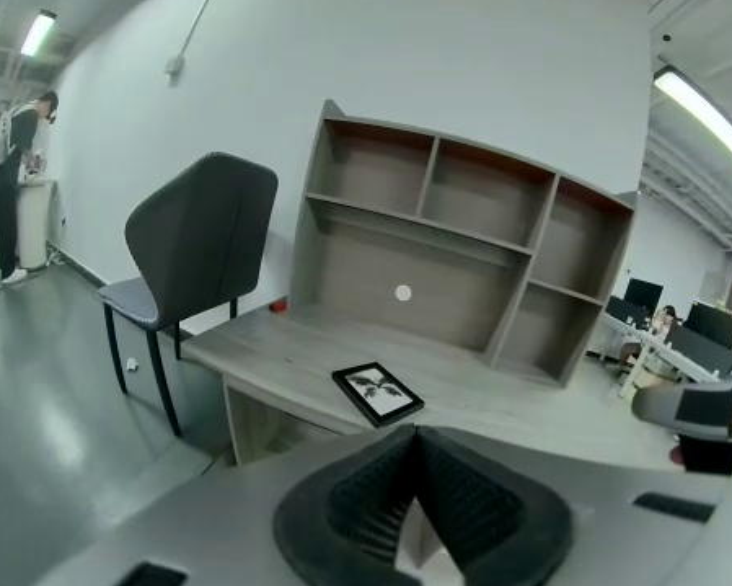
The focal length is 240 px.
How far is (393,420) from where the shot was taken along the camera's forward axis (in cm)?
38.3

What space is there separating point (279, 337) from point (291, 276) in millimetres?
196

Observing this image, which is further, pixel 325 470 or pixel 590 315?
pixel 590 315

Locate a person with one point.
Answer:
(7, 198)

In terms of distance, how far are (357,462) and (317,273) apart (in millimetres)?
791

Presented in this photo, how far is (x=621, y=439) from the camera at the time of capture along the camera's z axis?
33.6cm

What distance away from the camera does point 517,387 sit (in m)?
0.536

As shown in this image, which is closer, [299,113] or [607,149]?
[607,149]

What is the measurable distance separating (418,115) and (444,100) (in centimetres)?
9.1

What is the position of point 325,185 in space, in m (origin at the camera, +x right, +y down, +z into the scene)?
(-0.130, -0.328, 0.733)

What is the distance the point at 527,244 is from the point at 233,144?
3.507 feet

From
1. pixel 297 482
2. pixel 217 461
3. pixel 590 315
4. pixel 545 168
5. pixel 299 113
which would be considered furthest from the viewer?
pixel 299 113

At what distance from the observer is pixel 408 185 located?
69.3 centimetres

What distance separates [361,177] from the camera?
727 millimetres

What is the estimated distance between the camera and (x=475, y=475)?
62 mm

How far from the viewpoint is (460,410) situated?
1.415 feet

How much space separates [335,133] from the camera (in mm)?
674

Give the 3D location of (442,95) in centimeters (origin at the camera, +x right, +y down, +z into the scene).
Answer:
(20.5, -59.8, 60.6)
